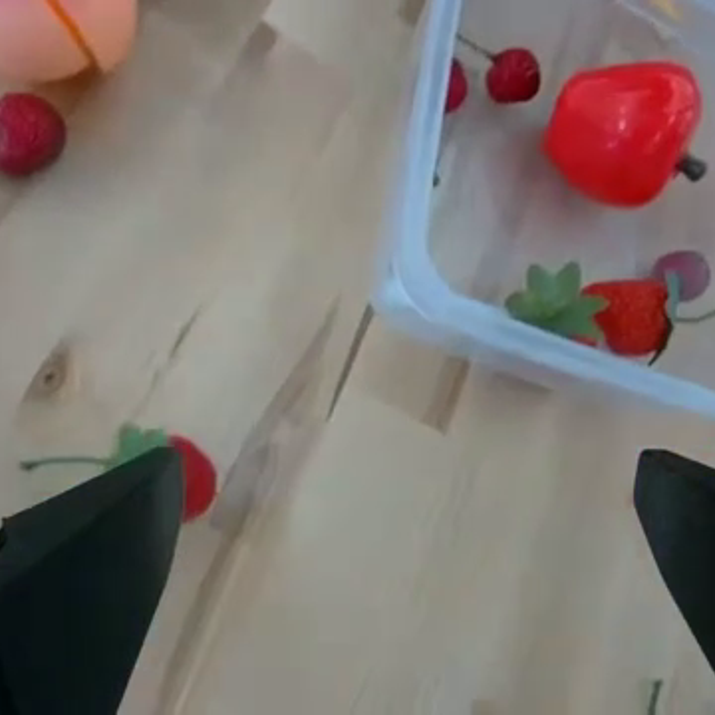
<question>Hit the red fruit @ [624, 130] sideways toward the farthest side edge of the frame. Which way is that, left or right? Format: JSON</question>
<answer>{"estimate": "left"}</answer>
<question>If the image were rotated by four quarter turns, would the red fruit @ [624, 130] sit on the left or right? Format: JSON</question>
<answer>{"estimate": "right"}</answer>
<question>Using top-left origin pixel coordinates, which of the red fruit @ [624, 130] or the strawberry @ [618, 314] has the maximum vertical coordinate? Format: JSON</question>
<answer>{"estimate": "the strawberry"}</answer>
